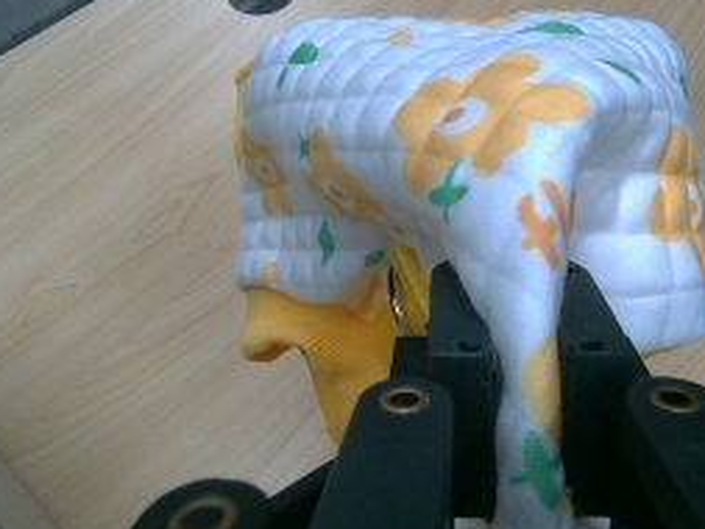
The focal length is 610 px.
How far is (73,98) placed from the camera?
423 mm

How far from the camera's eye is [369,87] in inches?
4.52

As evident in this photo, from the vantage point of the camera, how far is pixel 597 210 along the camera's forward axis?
0.107m

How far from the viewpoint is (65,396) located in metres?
0.326

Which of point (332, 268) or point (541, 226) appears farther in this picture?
point (332, 268)

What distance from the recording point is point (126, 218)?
37.4 centimetres

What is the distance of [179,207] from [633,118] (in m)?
0.313

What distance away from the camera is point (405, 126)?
0.101 metres

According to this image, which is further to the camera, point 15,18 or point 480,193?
point 15,18

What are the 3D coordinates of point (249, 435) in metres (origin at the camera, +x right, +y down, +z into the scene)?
(-0.049, 0.084, 0.305)

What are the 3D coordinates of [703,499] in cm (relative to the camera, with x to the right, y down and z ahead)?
(3.2, 2.2, 5.1)

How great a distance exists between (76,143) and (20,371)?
0.148m

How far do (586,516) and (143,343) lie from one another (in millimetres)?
291

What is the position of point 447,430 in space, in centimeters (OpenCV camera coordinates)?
(1.1, 1.8, 6.6)

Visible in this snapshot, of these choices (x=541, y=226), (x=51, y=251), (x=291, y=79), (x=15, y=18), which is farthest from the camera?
(x=15, y=18)

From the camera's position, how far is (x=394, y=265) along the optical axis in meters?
0.153

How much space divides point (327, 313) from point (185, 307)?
0.633ft

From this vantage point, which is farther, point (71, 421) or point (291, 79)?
point (71, 421)

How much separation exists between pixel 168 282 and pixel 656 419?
0.317 metres

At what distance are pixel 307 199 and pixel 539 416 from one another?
92mm

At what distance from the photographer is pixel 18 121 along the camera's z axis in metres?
0.418

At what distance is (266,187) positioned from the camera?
0.560 ft

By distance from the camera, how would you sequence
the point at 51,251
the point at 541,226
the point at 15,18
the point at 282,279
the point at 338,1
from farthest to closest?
the point at 15,18, the point at 338,1, the point at 51,251, the point at 282,279, the point at 541,226
